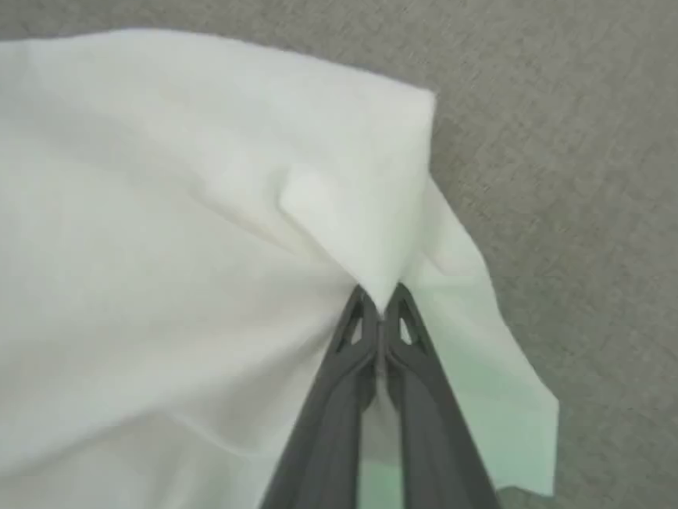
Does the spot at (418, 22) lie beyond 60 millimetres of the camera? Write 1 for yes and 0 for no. 1
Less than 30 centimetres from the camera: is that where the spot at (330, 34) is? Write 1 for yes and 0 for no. 1
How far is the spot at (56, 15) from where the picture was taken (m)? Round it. It's roughly 0.14 metres from the lens.
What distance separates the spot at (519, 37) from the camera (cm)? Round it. Somewhere near 13 centimetres.
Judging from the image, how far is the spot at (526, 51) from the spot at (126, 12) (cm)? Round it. roughly 13 centimetres
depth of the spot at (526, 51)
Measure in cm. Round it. Its depth is about 13 centimetres.
